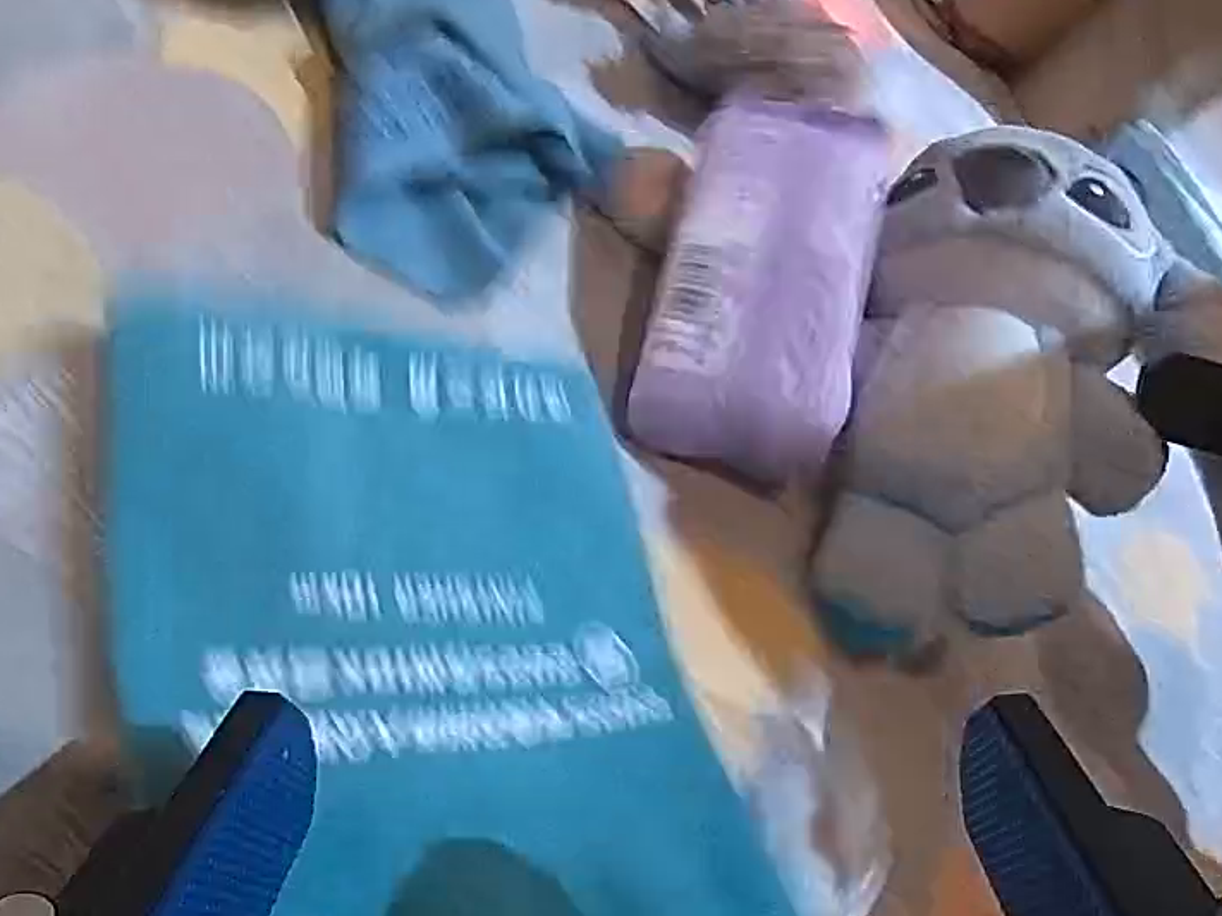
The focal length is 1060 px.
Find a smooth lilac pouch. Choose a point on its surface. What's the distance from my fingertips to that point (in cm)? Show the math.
Where the fingertips would meet: pixel (628, 702), depth ≈ 13.1 cm
Smooth lilac pouch: pixel (748, 354), depth ≈ 20.2 cm
Forward = object depth - fingertip depth = 20.2 - 13.1 = 7.1 cm
Right of the fingertips ≈ 2.3 cm
Down from the fingertips ≈ -4.9 cm
Distance = √(forward² + right² + down²) = √(7.1² + 2.3² + (-4.9)²) = 8.9 cm
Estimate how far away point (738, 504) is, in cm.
21.1
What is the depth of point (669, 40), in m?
0.277
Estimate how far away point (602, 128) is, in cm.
25.0
